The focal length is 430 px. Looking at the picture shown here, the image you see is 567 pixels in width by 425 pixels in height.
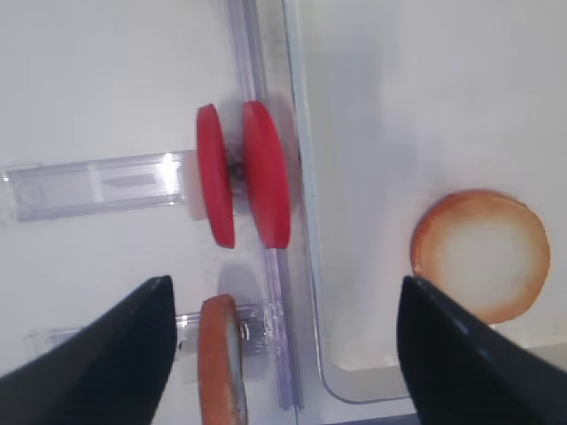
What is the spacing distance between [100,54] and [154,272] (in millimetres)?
146

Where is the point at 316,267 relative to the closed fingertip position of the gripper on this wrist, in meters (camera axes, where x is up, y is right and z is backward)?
(-0.026, 0.022, -0.188)

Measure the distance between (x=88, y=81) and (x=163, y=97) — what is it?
46mm

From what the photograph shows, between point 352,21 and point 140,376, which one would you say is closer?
point 140,376

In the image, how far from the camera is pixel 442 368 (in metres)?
0.092

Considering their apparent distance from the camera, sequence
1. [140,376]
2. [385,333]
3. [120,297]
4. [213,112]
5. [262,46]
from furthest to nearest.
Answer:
[385,333], [120,297], [262,46], [213,112], [140,376]

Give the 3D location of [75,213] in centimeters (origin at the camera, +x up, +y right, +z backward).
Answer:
(-1.4, -13.8, -28.9)

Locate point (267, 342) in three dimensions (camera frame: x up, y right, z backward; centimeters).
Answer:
(-10.9, -1.3, -31.7)

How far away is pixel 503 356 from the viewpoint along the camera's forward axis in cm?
7.7

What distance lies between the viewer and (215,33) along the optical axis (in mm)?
272

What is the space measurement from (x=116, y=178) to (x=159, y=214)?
36mm

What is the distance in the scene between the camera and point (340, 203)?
0.300m

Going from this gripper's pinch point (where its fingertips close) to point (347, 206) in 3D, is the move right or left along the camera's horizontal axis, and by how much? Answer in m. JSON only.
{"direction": "right", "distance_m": 0.043}

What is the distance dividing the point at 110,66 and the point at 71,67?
0.076 ft

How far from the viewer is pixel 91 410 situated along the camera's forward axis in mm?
72

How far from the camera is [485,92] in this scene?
288mm

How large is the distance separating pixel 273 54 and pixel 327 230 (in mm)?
123

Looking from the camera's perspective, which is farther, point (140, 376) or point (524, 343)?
point (524, 343)

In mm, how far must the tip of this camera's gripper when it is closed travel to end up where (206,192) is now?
105

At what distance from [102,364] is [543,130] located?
12.15 inches

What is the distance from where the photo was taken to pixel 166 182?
0.289m

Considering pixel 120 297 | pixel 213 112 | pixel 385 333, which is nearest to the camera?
pixel 213 112

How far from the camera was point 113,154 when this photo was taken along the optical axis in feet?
0.926

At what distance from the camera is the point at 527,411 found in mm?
60

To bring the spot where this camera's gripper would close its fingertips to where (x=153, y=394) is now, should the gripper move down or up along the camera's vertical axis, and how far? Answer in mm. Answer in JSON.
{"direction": "down", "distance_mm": 20}

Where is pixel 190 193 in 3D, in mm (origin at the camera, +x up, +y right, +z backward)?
(0, -63, -291)

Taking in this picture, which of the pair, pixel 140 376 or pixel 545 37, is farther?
pixel 545 37
